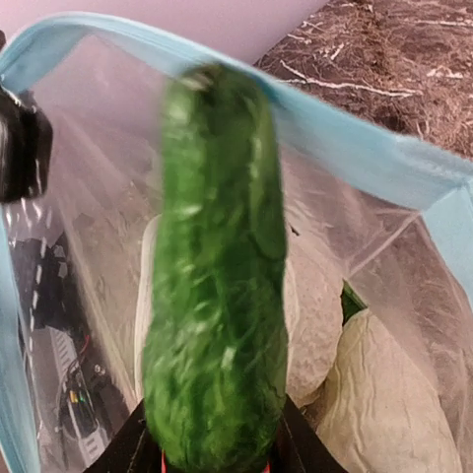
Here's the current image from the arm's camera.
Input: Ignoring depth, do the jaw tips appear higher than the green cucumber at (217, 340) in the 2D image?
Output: No.
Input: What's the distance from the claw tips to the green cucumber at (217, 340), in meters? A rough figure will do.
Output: 0.05 meters.
